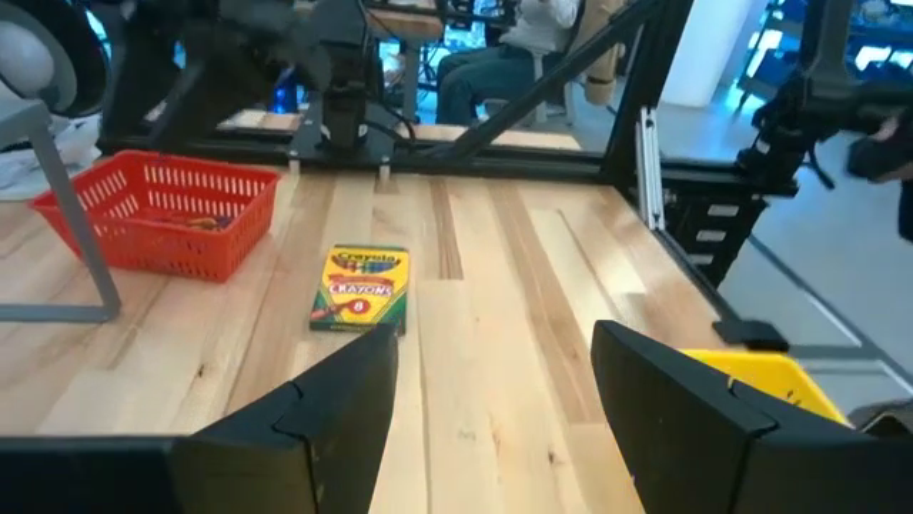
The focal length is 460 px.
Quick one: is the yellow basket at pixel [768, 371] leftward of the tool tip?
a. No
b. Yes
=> a
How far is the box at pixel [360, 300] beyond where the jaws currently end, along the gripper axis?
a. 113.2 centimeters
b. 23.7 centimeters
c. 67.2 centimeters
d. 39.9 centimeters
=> b
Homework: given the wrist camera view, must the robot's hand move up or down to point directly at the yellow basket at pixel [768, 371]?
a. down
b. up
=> a
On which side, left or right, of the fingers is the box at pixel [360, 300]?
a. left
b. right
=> a
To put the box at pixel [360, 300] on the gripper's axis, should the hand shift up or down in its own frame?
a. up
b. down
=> b
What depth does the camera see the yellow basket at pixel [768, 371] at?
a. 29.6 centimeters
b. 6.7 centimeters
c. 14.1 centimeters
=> a
